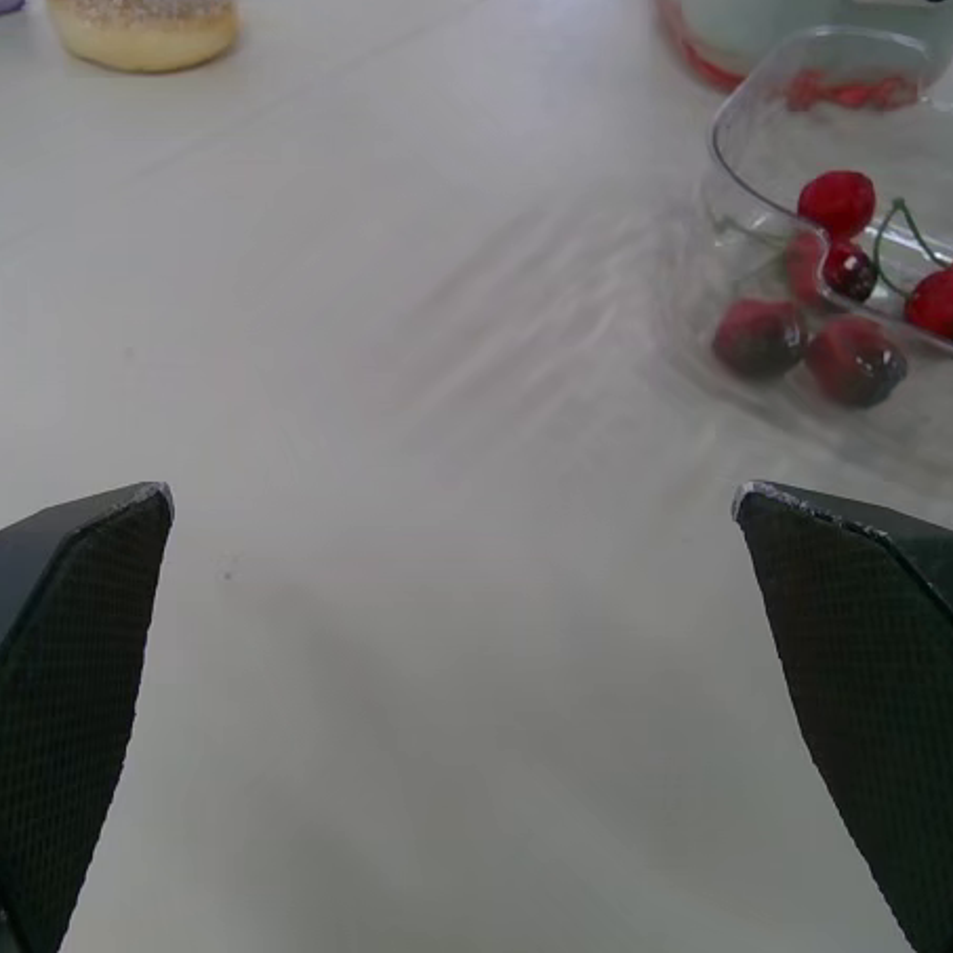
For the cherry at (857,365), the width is 31 mm.
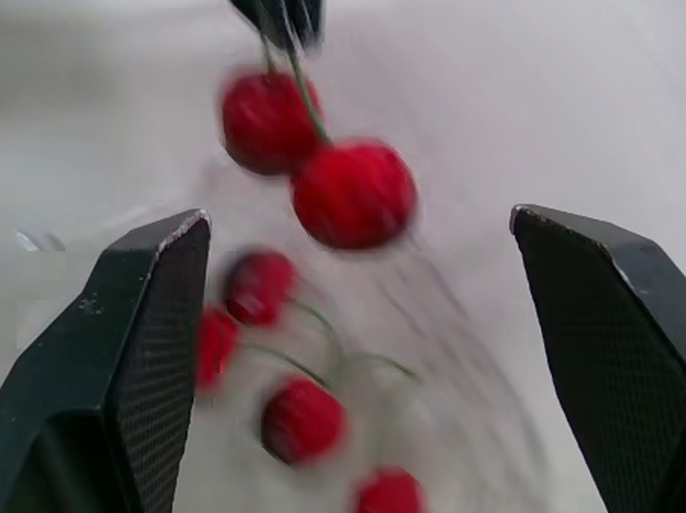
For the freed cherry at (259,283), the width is 25 mm.
